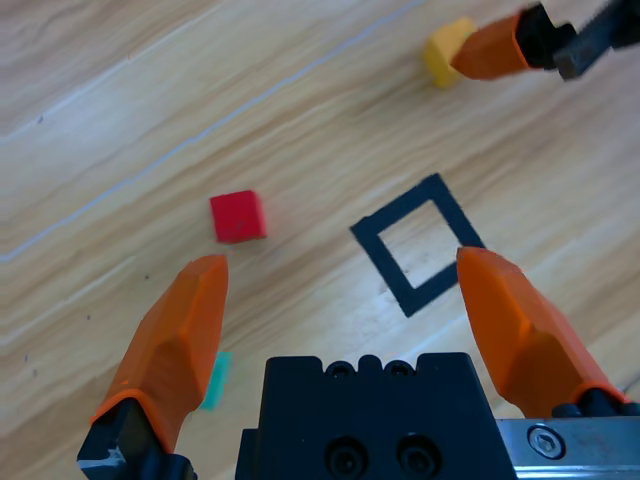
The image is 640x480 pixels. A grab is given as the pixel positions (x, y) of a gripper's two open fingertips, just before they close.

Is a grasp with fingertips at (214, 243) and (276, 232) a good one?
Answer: Yes

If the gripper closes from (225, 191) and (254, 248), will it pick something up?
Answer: Yes

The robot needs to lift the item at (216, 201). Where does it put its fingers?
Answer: [[210, 225], [274, 212]]

